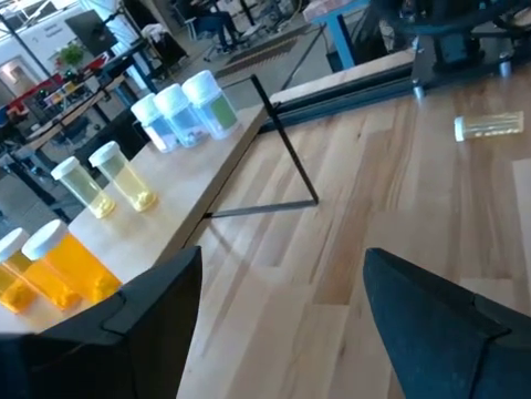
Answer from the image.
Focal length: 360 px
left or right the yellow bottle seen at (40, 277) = left
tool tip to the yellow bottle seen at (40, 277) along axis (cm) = 11.8
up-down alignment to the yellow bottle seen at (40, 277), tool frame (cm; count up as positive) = -7.8
